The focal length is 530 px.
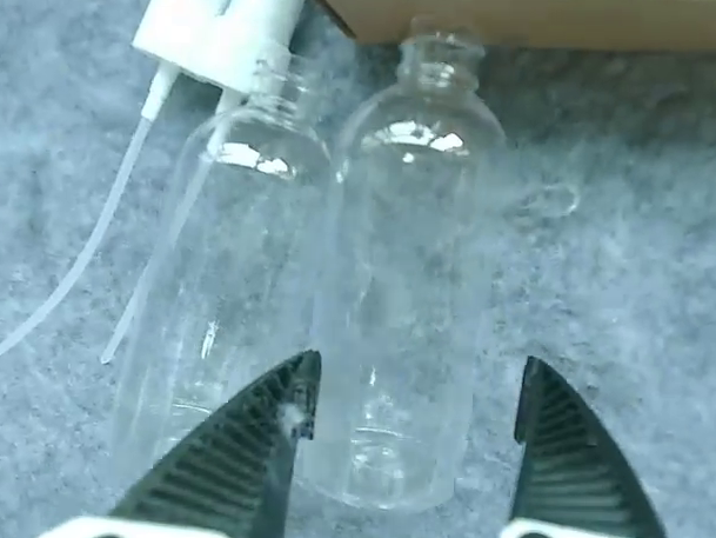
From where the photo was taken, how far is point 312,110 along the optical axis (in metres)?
0.147

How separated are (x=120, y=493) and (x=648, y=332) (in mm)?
167

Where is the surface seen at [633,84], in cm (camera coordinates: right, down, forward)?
(6.5, -4.3, 12.4)

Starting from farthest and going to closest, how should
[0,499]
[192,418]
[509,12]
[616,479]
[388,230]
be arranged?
[0,499]
[192,418]
[388,230]
[509,12]
[616,479]

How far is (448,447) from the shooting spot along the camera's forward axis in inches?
5.55

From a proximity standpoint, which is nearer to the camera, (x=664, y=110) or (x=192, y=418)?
(x=664, y=110)

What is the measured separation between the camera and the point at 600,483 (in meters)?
0.085

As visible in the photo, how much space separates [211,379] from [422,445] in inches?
2.63

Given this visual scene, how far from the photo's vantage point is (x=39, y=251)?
0.181m

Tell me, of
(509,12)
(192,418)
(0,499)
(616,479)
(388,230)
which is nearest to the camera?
(616,479)

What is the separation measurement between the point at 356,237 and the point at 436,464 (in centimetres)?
6.5

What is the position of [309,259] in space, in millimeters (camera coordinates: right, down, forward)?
(-14, -3, 151)

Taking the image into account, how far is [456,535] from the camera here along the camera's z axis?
14.2 cm

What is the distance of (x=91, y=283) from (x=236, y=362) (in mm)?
57

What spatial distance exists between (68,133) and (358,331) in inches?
4.56

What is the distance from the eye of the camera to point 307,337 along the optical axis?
153 millimetres

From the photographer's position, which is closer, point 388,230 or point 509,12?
point 509,12

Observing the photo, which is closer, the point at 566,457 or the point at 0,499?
the point at 566,457

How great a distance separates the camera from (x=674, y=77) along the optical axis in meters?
0.121

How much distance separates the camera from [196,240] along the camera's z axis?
16.2 centimetres

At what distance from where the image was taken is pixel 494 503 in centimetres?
13.9

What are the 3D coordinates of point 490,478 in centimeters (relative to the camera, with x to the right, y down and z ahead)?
(3.5, 5.5, 13.9)

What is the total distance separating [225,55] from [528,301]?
99 mm
